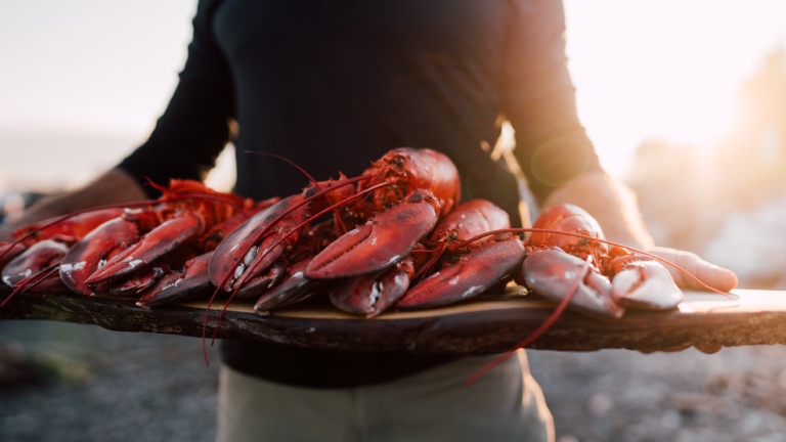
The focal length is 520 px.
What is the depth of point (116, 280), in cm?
56.3
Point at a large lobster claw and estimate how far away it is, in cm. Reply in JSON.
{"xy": [378, 239], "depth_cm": 49.5}
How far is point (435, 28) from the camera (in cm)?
76.4
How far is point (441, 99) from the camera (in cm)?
79.9
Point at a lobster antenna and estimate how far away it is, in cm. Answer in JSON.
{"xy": [603, 241], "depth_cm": 55.2}
